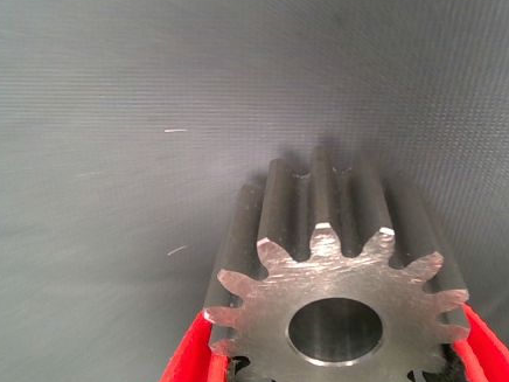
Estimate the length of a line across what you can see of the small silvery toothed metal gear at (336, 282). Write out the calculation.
Physical size ≈ 4.4 cm
Edges: (220, 251), (463, 316)
Size in the image = √((463 - 220)² + (316 - 251)²) = 252 px
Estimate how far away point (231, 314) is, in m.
0.074
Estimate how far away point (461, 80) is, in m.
0.081
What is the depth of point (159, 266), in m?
0.104
